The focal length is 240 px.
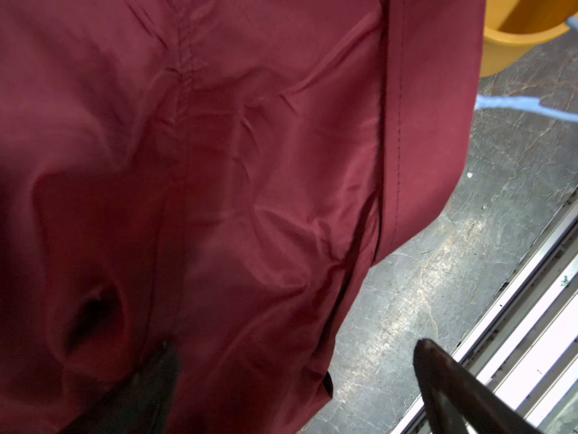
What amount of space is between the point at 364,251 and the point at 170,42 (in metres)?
0.14

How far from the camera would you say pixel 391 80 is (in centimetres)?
10.7

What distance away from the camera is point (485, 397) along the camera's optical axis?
0.210ft

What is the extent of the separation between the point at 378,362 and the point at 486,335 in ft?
0.33

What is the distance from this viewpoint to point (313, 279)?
0.12 m

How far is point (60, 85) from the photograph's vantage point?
0.356ft

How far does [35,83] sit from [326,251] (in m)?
0.14

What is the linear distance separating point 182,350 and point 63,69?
0.409 feet

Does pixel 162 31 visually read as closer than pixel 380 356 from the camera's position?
Yes

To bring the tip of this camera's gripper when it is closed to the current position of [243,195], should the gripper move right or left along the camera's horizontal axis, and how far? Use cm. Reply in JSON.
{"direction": "left", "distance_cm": 2.4}

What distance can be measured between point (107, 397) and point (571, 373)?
12.91 inches

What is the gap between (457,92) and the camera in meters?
0.10

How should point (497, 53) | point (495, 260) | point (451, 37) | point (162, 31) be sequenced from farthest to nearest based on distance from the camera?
point (495, 260), point (497, 53), point (162, 31), point (451, 37)

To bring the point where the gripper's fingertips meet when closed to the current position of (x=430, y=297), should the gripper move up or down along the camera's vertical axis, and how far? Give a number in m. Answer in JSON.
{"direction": "down", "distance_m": 0.020}

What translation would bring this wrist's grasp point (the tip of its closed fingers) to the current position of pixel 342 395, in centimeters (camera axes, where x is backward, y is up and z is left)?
(-13.6, -10.9, -4.8)

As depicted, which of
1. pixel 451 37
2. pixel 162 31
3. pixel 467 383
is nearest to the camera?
pixel 467 383

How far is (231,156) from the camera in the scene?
111 mm

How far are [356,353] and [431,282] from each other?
9.4 centimetres

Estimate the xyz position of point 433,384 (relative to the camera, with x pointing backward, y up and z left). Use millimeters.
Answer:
(-82, -54, -49)

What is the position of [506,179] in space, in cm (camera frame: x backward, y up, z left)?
(-21.6, 3.2, -19.9)

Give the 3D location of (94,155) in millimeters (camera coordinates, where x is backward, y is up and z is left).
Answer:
(-113, 26, 88)

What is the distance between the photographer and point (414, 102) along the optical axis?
0.347ft

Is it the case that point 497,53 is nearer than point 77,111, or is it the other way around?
point 77,111

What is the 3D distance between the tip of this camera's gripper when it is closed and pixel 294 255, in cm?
4.0

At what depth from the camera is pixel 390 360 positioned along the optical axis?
0.23 metres

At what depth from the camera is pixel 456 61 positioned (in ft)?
0.33
